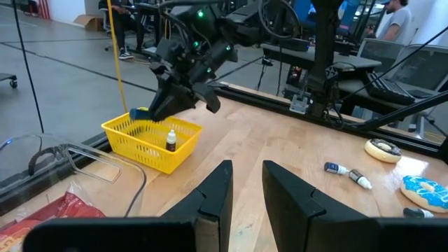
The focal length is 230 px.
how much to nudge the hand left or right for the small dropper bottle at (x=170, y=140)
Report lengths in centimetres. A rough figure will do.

Left 11 cm.

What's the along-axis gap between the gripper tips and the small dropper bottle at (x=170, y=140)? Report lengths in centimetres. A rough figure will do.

27 cm.

